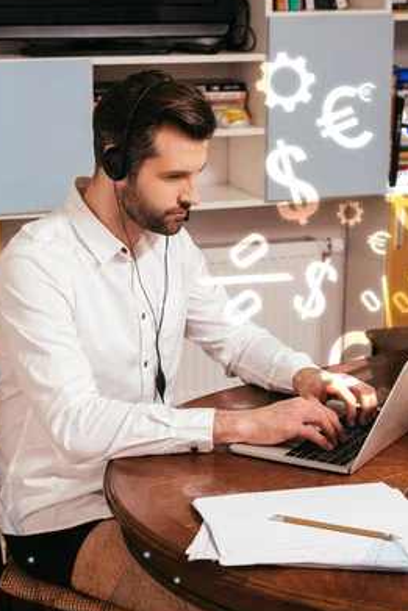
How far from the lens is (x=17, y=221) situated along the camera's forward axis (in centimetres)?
341

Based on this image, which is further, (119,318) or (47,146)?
(47,146)

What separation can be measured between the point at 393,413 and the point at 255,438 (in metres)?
0.19

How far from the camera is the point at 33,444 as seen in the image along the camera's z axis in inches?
69.5

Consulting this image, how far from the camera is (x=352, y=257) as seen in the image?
3.81 m

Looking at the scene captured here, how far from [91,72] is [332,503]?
197 centimetres

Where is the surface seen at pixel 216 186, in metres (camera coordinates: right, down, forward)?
(0.04, -0.36, 3.64)

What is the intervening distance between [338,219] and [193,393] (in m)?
0.72

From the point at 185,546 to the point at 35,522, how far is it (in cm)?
50

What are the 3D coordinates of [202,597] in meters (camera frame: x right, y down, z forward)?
(0.00, 0.32, 1.29)

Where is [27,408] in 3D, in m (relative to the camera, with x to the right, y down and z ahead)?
(-0.26, 0.15, 1.77)

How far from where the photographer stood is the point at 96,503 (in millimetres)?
1736

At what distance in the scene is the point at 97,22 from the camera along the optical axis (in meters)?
3.23

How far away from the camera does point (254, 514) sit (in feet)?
4.47

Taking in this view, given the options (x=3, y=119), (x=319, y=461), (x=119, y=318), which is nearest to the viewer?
(x=319, y=461)

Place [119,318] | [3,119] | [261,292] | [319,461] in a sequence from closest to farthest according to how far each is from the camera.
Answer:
[319,461], [119,318], [3,119], [261,292]

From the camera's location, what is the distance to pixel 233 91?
3417 mm

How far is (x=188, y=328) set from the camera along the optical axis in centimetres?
207

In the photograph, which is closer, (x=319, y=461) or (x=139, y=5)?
(x=319, y=461)

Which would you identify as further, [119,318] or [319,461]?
[119,318]

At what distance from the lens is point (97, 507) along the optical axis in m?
1.74

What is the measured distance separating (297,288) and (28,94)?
3.60 ft

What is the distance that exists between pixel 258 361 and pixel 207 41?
6.00 feet
